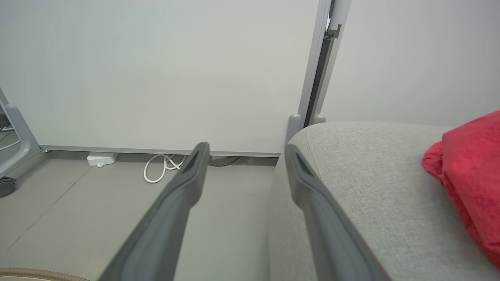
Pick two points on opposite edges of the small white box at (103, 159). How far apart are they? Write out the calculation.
True span ≈ 10.0 cm
Edges: (87, 159), (115, 159)
Apparent span = 115 - 87 = 28 px
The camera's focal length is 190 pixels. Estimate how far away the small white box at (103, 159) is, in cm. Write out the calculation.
Depth = focal length × true span / apparent span = 190 × 10.0 / 28 = 67.9 cm
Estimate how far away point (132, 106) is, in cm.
60.5
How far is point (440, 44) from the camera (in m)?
0.500
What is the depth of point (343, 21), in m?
0.482
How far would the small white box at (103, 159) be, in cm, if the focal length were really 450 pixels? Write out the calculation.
Depth = focal length × true span / apparent span = 450 × 10.0 / 28 = 160.7 cm
